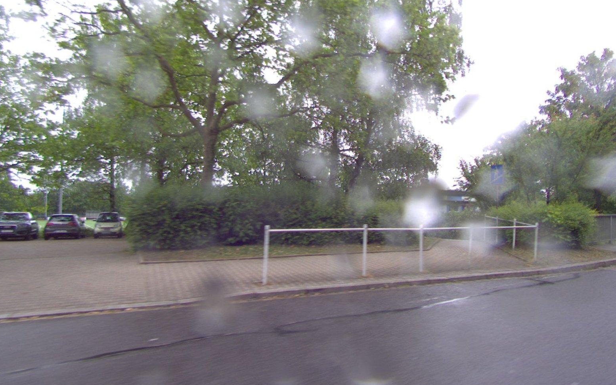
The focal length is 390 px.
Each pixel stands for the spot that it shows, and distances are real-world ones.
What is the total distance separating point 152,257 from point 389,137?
34.0 feet

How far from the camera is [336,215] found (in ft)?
39.2

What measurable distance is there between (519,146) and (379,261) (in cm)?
706

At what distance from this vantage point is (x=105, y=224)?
2274cm

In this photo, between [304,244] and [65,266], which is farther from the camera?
[304,244]

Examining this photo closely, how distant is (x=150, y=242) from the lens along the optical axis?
9944mm

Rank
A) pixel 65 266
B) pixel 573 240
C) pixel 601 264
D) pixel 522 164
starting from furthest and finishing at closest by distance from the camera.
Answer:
1. pixel 522 164
2. pixel 573 240
3. pixel 601 264
4. pixel 65 266

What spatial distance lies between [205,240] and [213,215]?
721 mm

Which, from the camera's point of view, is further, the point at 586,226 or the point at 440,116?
the point at 586,226

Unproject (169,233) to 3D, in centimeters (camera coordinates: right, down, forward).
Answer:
(-372, 105, 1034)

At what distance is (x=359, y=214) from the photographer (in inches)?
474

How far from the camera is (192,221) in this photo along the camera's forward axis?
10588 millimetres

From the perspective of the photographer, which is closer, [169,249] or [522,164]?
[169,249]

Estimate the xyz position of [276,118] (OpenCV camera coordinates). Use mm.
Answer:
(-1341, -3029, 16537)

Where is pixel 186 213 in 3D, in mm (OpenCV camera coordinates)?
(-3315, 558, 10528)

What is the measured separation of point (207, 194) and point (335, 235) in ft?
13.1

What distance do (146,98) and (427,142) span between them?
12547 millimetres

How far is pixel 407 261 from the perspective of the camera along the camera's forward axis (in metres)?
9.54

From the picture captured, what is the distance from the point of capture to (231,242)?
455 inches

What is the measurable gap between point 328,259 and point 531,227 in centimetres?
665

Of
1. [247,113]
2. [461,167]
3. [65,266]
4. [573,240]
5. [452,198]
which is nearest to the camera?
[65,266]

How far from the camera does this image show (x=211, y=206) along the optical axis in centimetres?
1099

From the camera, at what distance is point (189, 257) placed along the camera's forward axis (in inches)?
379
